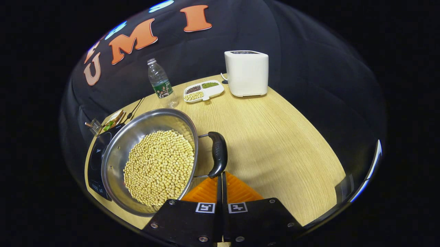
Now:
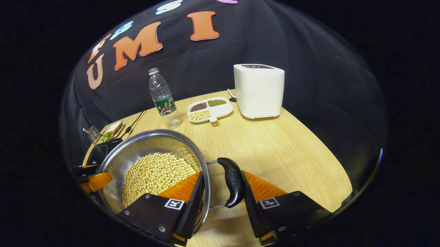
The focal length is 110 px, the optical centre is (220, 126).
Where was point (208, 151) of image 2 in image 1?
[201, 124]
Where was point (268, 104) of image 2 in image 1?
[255, 84]
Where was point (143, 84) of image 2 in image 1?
[141, 74]
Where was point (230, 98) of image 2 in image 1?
[222, 81]
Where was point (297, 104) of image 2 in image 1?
[288, 86]
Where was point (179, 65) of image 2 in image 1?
[174, 54]
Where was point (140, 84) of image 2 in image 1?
[138, 74]
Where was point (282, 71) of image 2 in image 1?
[267, 55]
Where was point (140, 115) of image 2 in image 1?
[140, 102]
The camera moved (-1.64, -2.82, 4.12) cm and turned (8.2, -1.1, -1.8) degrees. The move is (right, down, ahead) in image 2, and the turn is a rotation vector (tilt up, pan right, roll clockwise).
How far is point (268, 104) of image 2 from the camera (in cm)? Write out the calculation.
Match in image 1: (255, 84)
Lens distortion: too large to triangulate
Depth by eye ~ 26.1 cm
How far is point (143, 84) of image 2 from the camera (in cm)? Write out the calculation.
Match in image 1: (141, 74)
Lens distortion: too large to triangulate
Depth by eye ~ 48.2 cm
